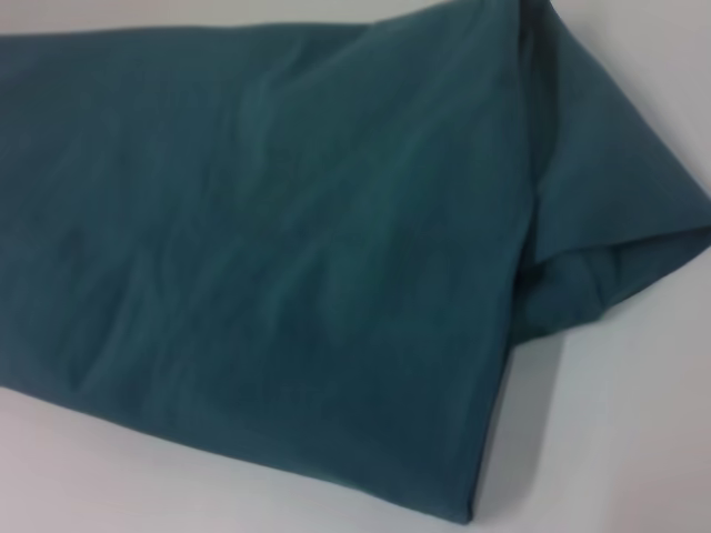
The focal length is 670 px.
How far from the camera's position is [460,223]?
0.299 m

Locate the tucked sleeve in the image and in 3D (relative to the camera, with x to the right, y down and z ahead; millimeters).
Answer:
(622, 222), at (106, -19, 275)

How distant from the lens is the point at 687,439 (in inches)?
9.58

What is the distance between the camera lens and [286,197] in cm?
33.3

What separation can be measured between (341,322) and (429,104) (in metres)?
0.124

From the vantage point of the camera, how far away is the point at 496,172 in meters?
0.305

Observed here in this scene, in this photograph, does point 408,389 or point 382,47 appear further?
point 382,47

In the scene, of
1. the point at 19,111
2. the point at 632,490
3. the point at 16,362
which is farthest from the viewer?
the point at 19,111

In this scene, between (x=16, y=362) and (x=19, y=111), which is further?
(x=19, y=111)

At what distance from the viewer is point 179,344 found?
30.6 centimetres

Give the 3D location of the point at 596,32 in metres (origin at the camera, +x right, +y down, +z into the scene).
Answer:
(0.115, -0.117, 0.334)

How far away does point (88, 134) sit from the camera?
0.398 m

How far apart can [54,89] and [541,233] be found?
0.319 meters

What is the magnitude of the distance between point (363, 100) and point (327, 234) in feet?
0.275

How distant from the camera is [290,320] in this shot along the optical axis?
11.33 inches

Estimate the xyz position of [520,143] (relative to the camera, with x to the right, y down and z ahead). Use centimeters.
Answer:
(7.2, -5.8, 30.8)

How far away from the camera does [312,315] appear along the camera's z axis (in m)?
0.286

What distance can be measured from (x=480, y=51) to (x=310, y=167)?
0.336 feet
